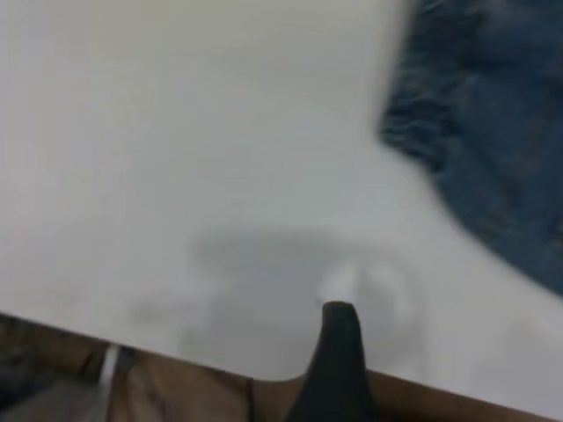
The point at 452,240 — depth? Roughly is fine.
=> 360 mm
How far off is the point at 318,185 from whoever took this picture? Roughly is fine.
=> 362 mm
depth from camera for the point at 497,280
Roughly is fine.
=> 357 mm
What is the distance between the camera and the point at 491,138? Roughly is fine.
=> 340 mm
how far away is the point at 227,64 from the camera in this shot
Roughly is fine.
=> 365 mm
Using depth, how far is the point at 497,280 from the point at 452,240? Roughly is fine.
=> 39 mm
Distance of the point at 63,265 from the lens? Roughly is fine.
=> 343 mm
Estimate how far from the lens the point at 446,350 is. Roughly is fine.
=> 348 mm
